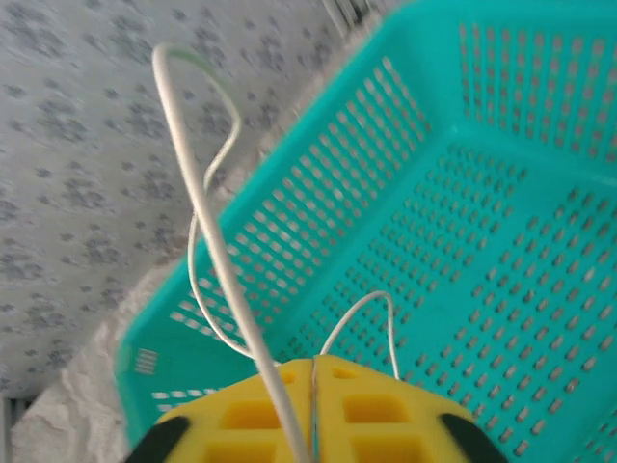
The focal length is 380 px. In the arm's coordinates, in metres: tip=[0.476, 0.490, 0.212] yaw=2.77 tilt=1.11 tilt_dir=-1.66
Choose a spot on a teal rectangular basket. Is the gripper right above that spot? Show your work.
Teal rectangular basket: at (444, 180)
Going straight down, the gripper lands at: (463, 435)
Gap right in the image: about 0.030 m (as if seen from straight overhead; perspective puts the point's pixel left of the landing spot)
Gap up in the image: about 0.182 m
Image right, in the arm's axes = (cos(yaw), sin(yaw)) = (cos(2.77), sin(2.77)) = (-0.932, 0.363)
Image up, in the arm's axes = (-sin(yaw), cos(yaw)) = (-0.363, -0.932)
Move = gap right * image right + gap up * image up = 0.030 * (-0.932, 0.363) + 0.182 * (-0.363, -0.932) = (-0.094, -0.159) m
New position = tip + move = (0.476, 0.490) + (-0.094, -0.159) = (0.382, 0.331) m
Length of the move = sqrt((-0.094)^2 + (-0.159)^2) = 0.185 m
Lined up (within 0.02 m)? 0.185 >= 0.02, so no
